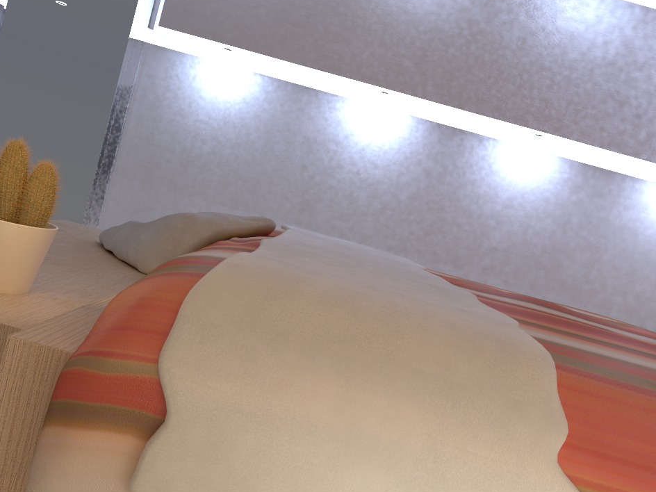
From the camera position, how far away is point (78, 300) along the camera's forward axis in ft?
3.95

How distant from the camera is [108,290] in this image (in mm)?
1370

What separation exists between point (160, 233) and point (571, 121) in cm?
267

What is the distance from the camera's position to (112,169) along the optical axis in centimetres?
373

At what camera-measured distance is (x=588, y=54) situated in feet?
11.5

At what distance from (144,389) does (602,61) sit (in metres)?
3.56

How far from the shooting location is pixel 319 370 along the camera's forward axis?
707mm

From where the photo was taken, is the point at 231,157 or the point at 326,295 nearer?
the point at 326,295

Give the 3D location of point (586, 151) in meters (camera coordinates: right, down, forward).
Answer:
(1.56, -0.57, 3.74)

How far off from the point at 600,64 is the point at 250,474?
3528 mm

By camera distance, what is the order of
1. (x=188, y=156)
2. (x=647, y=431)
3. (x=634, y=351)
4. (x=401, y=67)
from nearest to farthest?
(x=647, y=431) < (x=634, y=351) < (x=401, y=67) < (x=188, y=156)

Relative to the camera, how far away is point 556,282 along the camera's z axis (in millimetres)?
3805

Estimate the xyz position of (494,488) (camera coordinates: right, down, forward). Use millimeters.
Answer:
(184, 269, 683)

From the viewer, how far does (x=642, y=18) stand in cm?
351

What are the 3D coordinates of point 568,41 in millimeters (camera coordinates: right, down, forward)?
(1362, -1162, 3509)

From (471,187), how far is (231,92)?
1.57 meters

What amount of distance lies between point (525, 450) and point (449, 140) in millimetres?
3215

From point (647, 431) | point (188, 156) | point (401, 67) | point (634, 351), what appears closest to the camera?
point (647, 431)

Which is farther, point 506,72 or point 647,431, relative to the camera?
point 506,72

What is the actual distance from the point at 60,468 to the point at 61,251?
1.14m

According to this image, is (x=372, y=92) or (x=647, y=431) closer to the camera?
(x=647, y=431)

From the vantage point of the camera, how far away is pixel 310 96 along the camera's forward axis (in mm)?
3728

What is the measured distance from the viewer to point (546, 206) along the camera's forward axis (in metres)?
3.78
